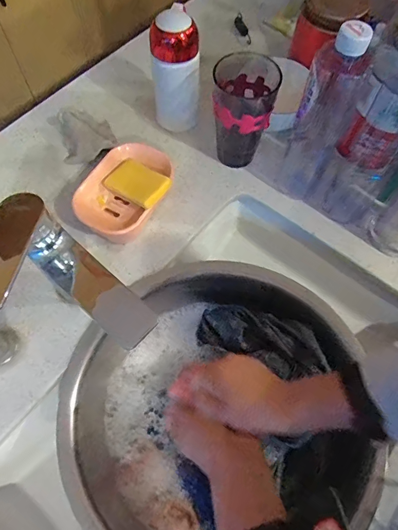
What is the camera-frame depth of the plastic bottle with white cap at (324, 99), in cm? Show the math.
Edges: (356, 20), (291, 197)
True span across the view ≈ 23.4 cm
Apparent span = √((356 - 291)² + (197 - 20)²) = 189 px
Focal length ≈ 380 px
Distance = focal length · true span / apparent span = 380 · 23.4 / 189 = 47.0 cm
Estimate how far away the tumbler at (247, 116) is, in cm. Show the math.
Edges: (247, 51), (244, 167)
True span across the view ≈ 16.3 cm
Apparent span = √((247 - 244)² + (167 - 51)²) = 116 px
Distance = focal length · true span / apparent span = 380 · 16.3 / 116 = 53.4 cm
